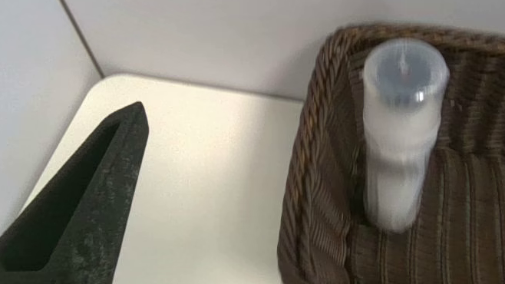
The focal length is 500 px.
Width across the bottle located at (407, 148), please. -> 3.9 cm.
How far does the camera sit from the bottle located at (407, 148)? -> 26.8 cm.
